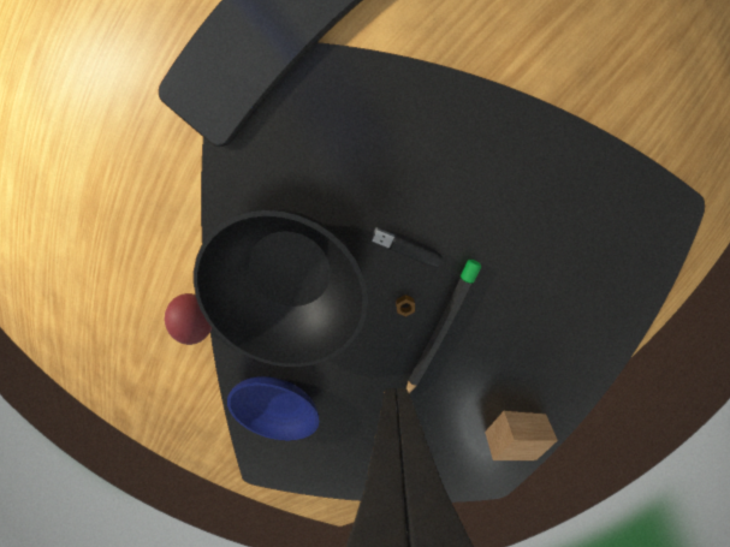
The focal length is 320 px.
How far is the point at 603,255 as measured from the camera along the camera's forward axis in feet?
0.69

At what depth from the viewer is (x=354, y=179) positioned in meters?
0.19

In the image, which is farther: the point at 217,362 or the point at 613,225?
the point at 217,362

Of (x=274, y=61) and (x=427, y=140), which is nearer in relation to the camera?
(x=274, y=61)

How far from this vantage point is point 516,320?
0.24 meters

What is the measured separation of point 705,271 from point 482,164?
0.32m

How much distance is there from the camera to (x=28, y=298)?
0.810 feet

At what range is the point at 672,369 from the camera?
4.281 feet

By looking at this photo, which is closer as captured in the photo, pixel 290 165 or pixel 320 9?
pixel 320 9

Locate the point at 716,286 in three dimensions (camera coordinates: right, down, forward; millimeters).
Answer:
(1982, 65, 1015)

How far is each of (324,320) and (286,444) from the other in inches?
8.10

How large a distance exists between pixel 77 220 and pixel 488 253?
13.64 inches

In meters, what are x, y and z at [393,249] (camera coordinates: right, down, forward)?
(0.018, -0.015, 0.200)

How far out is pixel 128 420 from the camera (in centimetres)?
34.2

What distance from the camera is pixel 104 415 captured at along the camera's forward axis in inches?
13.64

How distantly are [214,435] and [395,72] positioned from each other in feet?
1.37

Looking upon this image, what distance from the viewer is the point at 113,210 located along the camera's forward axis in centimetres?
20.0
